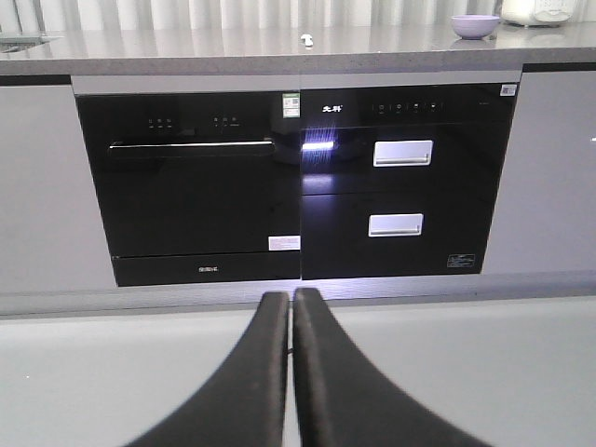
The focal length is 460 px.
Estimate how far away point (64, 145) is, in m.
1.173
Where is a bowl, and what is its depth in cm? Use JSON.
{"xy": [470, 25], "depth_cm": 123.8}
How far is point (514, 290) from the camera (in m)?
1.486
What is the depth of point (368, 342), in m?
1.343
